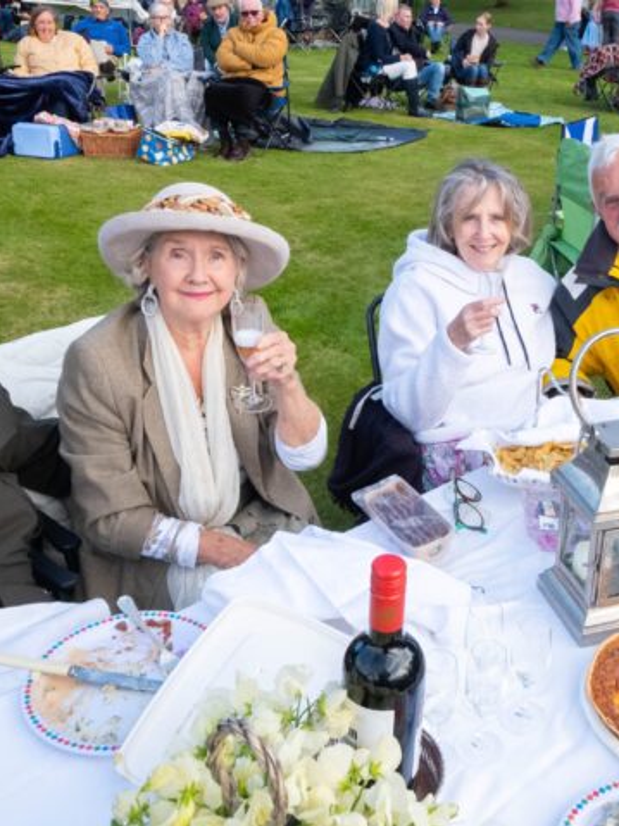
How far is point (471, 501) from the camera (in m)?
2.26
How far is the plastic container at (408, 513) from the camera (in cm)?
211.9
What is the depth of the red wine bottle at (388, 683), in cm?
118.7
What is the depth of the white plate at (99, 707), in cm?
158.4
